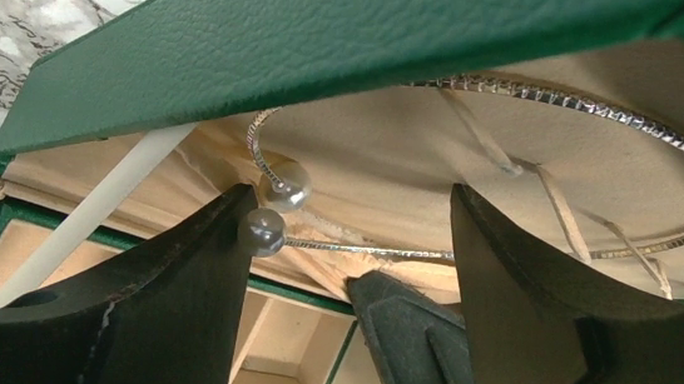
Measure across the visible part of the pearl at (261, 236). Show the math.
Actual span ≈ 1.3 cm
Endpoints: (261, 208), (261, 257)
Apparent span = 257 − 208 = 49 px
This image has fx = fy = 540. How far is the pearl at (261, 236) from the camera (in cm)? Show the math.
Depth = focal length × actual span / apparent span = 540 × 1.3 / 49 = 14.3 cm
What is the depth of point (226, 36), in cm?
9.5
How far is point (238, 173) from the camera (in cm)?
16.1
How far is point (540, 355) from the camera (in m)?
0.069
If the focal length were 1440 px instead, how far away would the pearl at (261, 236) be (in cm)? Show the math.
Depth = focal length × actual span / apparent span = 1440 × 1.3 / 49 = 38.2 cm
